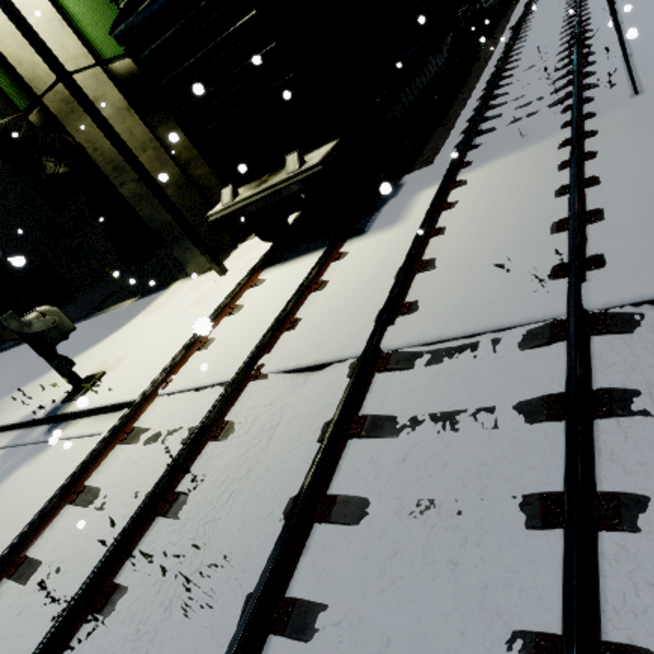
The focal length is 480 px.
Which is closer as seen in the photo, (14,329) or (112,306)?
(14,329)

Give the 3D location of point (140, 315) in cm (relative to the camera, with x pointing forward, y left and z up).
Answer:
(1245, 443, 39)

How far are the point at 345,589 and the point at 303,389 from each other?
2.55 m

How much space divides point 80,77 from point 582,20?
1244 centimetres

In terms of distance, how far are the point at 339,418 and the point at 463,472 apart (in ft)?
4.27

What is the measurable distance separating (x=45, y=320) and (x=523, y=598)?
9285mm

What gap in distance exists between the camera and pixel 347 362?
5.47 metres

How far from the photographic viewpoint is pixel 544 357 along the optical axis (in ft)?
12.4

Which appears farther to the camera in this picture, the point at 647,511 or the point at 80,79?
the point at 80,79

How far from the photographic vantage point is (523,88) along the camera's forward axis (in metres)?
9.82

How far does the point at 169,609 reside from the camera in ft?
14.6

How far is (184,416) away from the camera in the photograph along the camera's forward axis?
6862mm

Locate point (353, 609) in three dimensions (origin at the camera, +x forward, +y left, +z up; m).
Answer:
(3.31, -0.20, -1.76)

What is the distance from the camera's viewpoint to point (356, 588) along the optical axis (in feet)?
11.1

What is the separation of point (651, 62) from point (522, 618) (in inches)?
349

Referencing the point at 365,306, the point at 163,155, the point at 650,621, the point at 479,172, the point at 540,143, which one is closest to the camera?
the point at 650,621

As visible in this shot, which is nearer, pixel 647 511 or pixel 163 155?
pixel 647 511

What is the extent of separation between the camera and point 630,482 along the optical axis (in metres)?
2.73

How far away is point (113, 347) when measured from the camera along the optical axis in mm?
11482

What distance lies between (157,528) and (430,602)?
318 cm

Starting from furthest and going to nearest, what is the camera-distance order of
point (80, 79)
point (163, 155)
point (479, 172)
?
point (163, 155) → point (80, 79) → point (479, 172)

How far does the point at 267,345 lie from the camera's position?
6.75 meters

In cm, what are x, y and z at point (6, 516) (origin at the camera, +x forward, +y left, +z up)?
(825, 468, -271)
